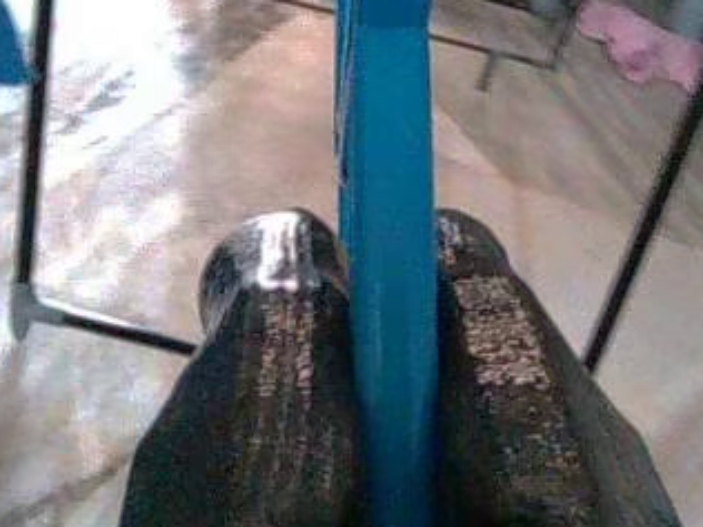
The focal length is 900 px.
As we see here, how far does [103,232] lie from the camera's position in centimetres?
98.8

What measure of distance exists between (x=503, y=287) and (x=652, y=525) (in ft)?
0.073

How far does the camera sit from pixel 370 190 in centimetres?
7.5

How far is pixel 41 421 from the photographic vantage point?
841 mm

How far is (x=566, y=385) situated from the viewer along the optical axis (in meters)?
0.067

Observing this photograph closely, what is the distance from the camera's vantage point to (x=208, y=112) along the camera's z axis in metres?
1.132

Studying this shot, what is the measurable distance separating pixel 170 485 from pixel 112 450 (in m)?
0.820

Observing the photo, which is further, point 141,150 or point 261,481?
point 141,150

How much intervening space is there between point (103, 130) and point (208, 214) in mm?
177

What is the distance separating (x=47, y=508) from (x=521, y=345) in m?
0.808

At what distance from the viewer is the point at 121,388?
0.875 meters

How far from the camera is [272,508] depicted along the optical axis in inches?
2.27

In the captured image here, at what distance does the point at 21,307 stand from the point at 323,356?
0.902 meters

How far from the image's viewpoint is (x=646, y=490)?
62 mm

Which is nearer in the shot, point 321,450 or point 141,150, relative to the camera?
point 321,450

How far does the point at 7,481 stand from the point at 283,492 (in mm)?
823

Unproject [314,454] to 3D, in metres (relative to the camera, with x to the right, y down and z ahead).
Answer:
(-0.003, 0.013, 0.061)

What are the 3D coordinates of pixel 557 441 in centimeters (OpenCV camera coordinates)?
(1.4, 1.2, 6.2)

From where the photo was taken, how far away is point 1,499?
0.793 meters

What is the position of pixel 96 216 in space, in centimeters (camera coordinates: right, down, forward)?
(-28.3, -5.2, 99.8)
